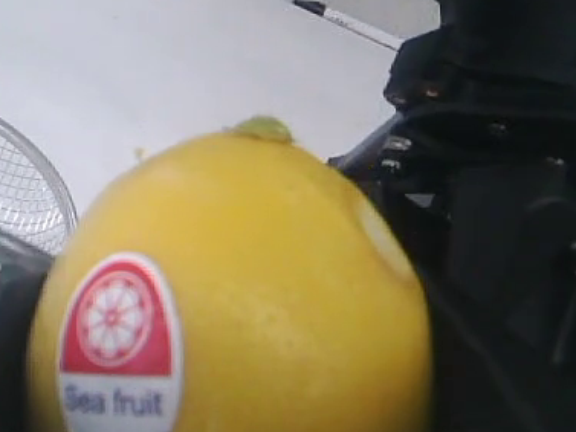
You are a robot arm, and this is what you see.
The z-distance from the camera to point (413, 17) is 80.7 cm.
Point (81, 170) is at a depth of 45.9 cm.
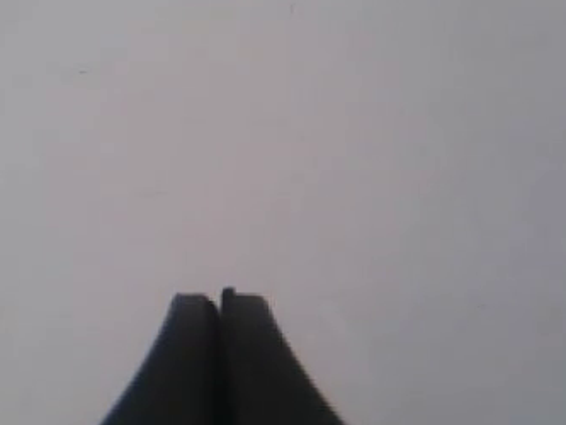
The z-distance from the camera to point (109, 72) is 31.3 cm.
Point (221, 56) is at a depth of 31.5 cm.
